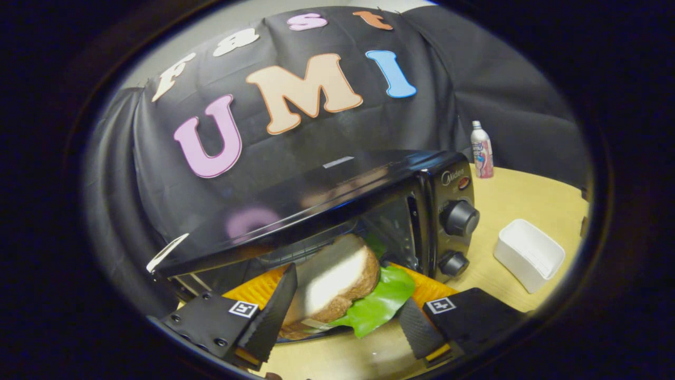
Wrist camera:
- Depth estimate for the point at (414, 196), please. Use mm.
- 110 mm
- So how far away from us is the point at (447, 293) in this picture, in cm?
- 7.6 cm
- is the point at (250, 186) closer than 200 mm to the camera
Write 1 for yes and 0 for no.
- 0
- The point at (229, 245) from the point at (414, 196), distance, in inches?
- 5.1 in
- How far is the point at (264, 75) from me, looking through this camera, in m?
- 0.416 m
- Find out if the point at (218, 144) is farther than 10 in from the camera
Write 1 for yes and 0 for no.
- 1
